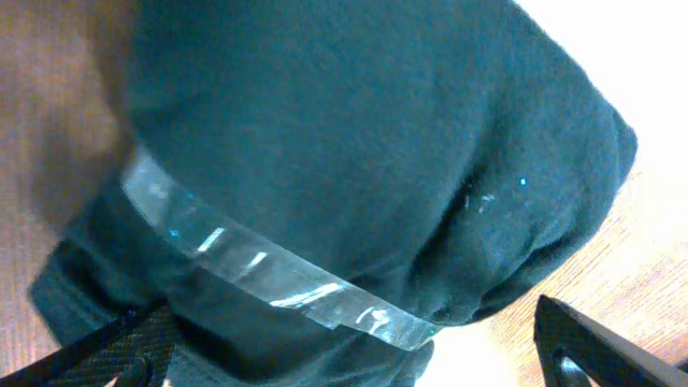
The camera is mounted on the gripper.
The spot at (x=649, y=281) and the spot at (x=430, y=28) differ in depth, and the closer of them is the spot at (x=430, y=28).
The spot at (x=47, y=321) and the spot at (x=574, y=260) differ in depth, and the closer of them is the spot at (x=47, y=321).
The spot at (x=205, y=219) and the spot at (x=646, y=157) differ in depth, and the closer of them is the spot at (x=205, y=219).
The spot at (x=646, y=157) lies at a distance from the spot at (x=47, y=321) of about 189 millimetres.
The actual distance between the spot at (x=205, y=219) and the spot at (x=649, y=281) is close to 165 millimetres.
